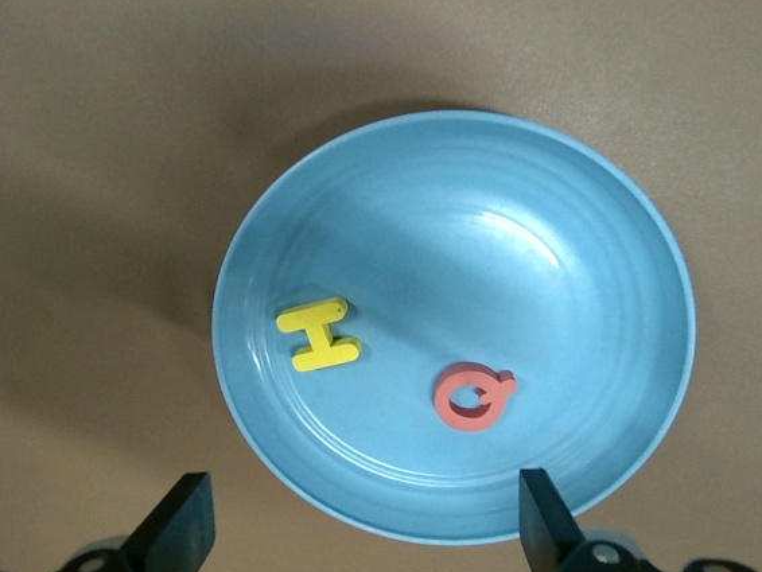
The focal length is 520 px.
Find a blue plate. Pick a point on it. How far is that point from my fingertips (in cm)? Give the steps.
Where the fingertips would meet: at (367, 477), depth ≈ 16.4 cm
Blue plate: at (572, 232), depth ≈ 21.3 cm
Ahead = object depth - fingertip depth = 21.3 - 16.4 = 4.9 cm
Right of the fingertips ≈ 8.1 cm
Down from the fingertips ≈ -8.2 cm
Distance = sqrt(ahead^2 + right^2 + down^2) = sqrt(4.9^2 + 8.1^2 + (-8.2)^2) = 12.5 cm
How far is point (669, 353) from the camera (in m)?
0.212
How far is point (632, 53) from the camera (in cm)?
19.4
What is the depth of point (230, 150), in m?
0.216
